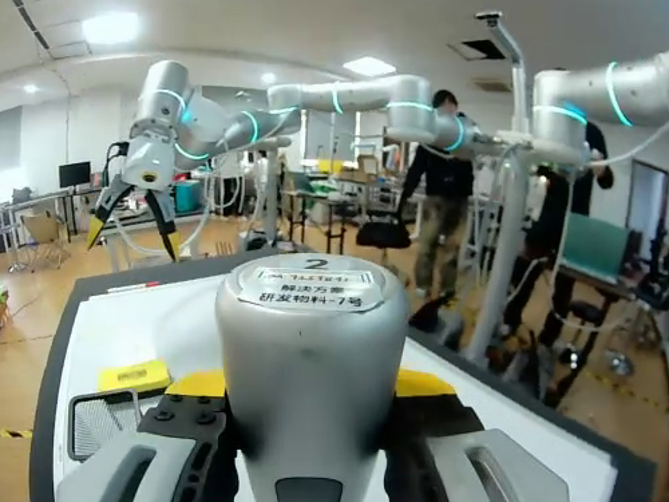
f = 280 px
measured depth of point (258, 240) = 2484 millimeters.
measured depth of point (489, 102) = 3861 millimeters.
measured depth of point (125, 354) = 353 millimeters.
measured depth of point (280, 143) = 2078 millimeters.
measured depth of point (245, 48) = 3024 millimeters.
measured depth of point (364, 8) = 1995 millimeters.
